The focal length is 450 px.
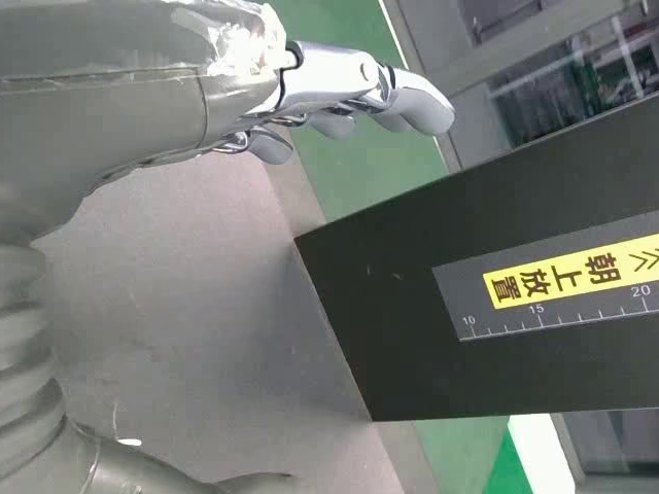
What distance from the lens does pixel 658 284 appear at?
192 mm

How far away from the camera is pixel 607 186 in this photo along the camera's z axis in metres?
0.19

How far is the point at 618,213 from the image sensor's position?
0.637 feet

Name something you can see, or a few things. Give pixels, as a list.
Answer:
- post (576, 298)

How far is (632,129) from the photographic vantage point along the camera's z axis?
184mm

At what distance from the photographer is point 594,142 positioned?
0.19 m

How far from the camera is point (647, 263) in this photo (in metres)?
0.19
